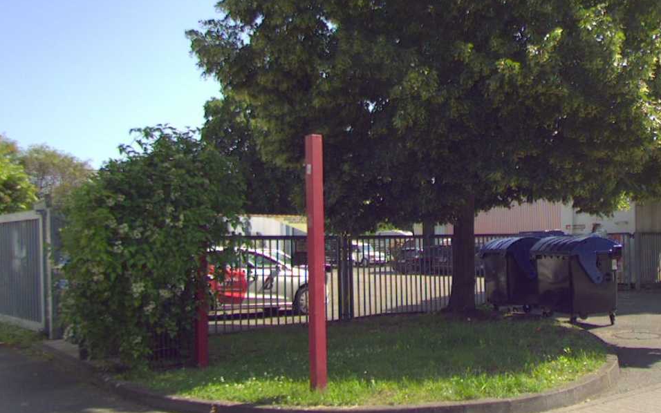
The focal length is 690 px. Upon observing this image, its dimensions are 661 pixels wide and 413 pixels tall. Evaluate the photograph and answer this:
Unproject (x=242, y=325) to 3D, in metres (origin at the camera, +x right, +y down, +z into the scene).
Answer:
(-1.30, 1.71, 10.33)

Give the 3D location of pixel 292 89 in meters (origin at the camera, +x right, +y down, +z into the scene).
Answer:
(-0.51, -1.55, 9.62)

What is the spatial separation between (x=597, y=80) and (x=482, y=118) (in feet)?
5.30

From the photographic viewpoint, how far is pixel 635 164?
7.83 meters

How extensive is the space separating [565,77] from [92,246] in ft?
17.2

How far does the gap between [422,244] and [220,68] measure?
209 inches

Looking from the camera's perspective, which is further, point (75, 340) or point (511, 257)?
point (511, 257)

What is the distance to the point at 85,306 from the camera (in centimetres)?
662

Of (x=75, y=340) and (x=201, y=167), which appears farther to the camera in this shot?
(x=201, y=167)

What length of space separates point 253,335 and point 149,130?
342 cm

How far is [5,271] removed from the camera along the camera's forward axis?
10.8 metres

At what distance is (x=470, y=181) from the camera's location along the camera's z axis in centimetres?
847

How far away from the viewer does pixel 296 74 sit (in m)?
10.1

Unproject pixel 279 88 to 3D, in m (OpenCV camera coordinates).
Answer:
(-0.69, -1.57, 9.66)

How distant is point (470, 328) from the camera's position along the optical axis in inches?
342

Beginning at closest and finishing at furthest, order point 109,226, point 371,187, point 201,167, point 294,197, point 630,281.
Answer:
point 109,226, point 201,167, point 371,187, point 294,197, point 630,281

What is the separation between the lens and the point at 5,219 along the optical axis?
35.2 feet

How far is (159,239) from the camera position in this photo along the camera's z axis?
6689mm

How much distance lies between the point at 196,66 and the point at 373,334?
4.39 m

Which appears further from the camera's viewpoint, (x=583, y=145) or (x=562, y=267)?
(x=562, y=267)

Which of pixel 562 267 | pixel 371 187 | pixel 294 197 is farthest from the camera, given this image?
pixel 562 267

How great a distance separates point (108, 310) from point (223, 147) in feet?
6.67

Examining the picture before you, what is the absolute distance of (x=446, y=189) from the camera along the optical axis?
8.56 m
